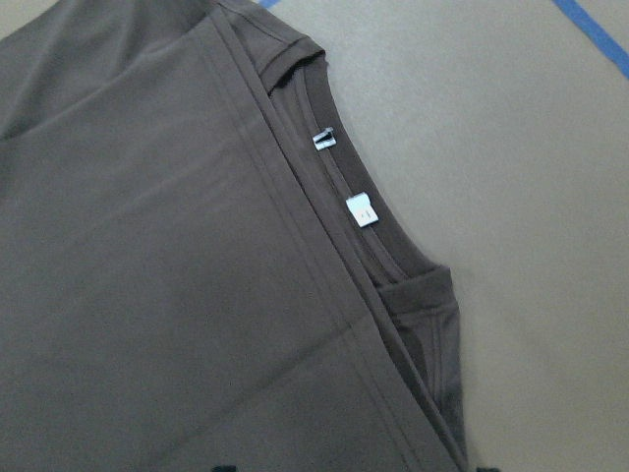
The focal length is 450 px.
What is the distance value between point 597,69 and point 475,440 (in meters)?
0.22

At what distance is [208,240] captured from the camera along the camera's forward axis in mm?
289

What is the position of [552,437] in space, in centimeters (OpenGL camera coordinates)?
(11.3, -9.7, -21.7)

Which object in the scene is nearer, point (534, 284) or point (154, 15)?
point (534, 284)

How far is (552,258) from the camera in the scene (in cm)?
23.8

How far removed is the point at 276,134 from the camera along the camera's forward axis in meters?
0.30

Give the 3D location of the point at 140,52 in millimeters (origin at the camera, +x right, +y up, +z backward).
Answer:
(-135, 140, -349)

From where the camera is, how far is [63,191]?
330 millimetres

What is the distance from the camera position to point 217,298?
277mm

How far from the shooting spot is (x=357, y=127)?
0.29m

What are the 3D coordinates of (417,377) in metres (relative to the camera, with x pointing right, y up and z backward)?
(0.052, -0.074, -0.235)

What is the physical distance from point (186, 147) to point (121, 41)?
0.396 ft

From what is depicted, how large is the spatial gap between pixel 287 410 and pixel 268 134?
0.559ft

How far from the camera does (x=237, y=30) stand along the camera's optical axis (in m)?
0.33

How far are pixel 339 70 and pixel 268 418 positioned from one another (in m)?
0.22

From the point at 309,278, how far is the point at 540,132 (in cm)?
15.6

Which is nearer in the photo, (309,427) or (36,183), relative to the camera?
(309,427)

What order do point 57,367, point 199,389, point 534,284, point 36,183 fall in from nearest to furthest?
point 534,284 → point 199,389 → point 57,367 → point 36,183

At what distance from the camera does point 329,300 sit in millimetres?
258

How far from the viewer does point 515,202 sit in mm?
251

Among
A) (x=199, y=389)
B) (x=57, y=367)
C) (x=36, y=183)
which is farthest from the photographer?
(x=36, y=183)

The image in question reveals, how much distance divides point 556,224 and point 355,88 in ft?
0.48

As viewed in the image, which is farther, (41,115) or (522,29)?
(41,115)
